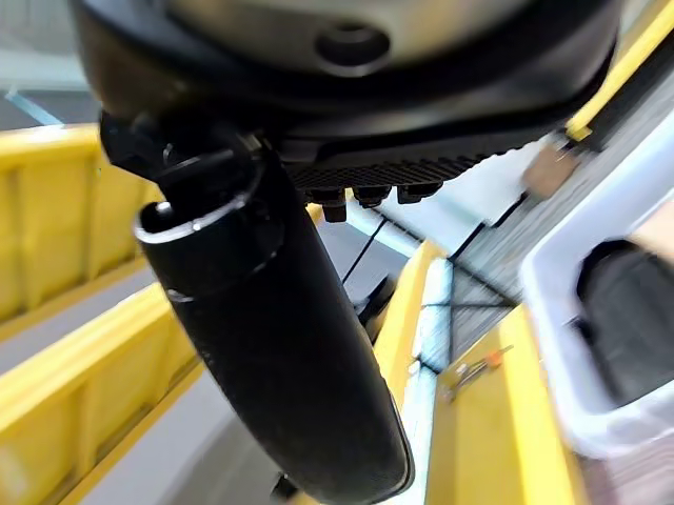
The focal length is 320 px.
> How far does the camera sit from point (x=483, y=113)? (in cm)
5.4 centimeters
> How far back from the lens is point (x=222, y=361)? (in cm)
6.1 centimeters
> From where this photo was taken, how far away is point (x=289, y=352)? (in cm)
6.2 centimeters
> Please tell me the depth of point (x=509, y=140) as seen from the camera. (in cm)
6.0 centimeters
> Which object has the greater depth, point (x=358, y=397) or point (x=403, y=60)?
point (x=358, y=397)
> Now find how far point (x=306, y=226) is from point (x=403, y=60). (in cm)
3.2 centimeters
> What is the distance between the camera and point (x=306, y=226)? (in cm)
6.2 centimeters
